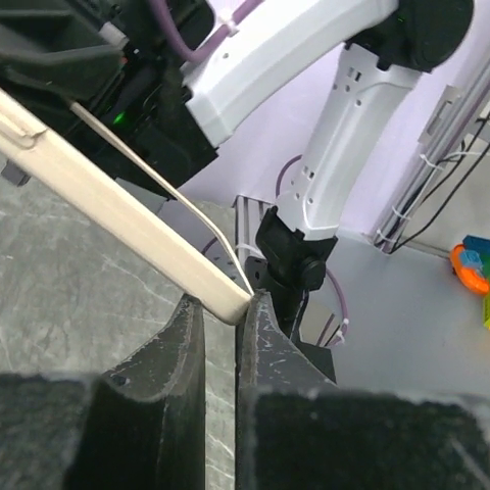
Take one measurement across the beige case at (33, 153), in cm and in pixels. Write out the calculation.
Physical size ≈ 1.1 cm
Opposite edges: (23, 167), (51, 130)
Apparent size = √((51 − 23)² + (167 − 130)²) = 46 px
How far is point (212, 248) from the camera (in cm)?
67.0
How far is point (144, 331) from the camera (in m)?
0.497
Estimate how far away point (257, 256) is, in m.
0.684
